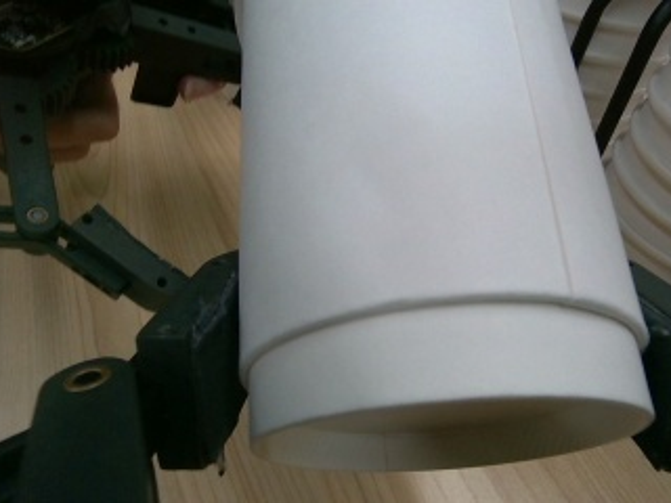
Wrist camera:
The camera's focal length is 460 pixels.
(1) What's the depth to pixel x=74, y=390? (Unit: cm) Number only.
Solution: 6.5
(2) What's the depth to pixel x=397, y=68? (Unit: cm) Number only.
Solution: 6.7
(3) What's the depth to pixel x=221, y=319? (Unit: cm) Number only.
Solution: 7.5
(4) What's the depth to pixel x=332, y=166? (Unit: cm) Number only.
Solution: 6.7
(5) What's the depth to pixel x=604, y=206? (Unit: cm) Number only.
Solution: 6.8
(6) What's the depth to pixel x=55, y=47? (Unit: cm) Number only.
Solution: 14.5
